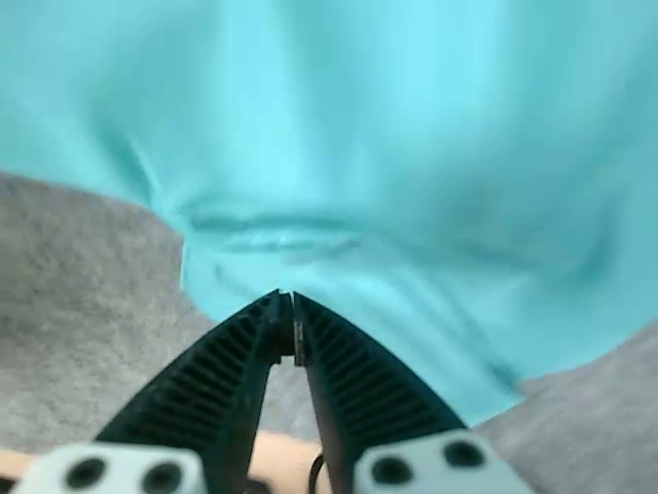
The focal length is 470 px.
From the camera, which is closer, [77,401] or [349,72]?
[349,72]

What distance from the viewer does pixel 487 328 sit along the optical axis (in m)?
0.157

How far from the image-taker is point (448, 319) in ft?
0.509

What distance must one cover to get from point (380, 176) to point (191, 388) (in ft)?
0.237

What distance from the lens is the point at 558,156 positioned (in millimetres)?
123

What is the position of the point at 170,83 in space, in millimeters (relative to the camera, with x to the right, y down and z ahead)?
(-38, -39, 117)

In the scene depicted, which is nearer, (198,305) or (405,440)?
(405,440)

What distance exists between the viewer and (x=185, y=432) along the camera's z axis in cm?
8.3

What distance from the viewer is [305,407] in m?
0.182

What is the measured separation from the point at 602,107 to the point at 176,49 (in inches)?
4.15

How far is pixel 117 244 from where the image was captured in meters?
0.144

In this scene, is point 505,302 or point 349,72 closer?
point 349,72

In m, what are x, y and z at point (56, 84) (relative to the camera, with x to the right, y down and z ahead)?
(-0.068, -0.039, 0.119)

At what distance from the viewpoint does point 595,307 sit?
150 mm

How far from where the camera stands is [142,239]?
14.3cm

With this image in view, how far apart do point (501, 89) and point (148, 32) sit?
86 millimetres

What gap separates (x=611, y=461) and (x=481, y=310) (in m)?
0.103
